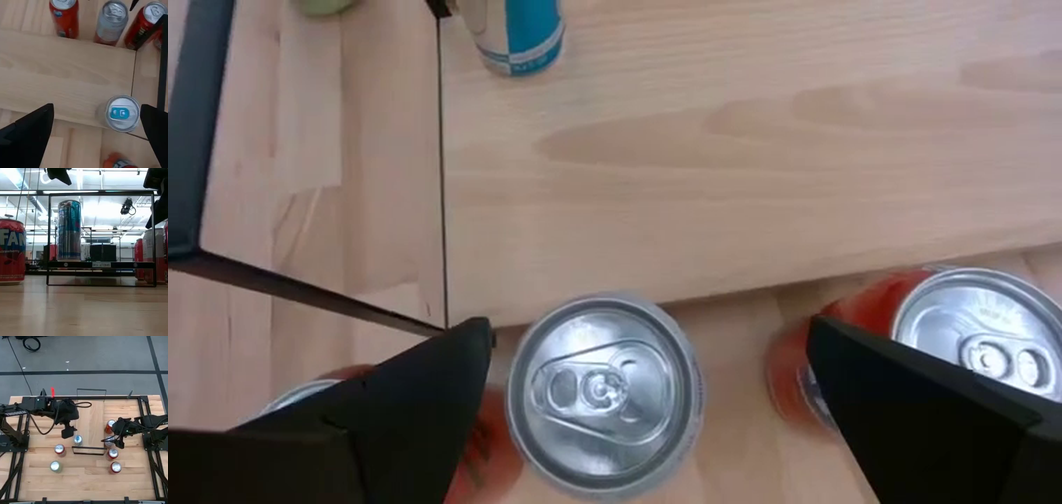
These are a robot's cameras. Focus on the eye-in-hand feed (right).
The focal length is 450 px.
Q: Figure out the distance from the fingertips to the silver can at <602, 393>. I need it in centimeters.
A: 3.2 centimeters
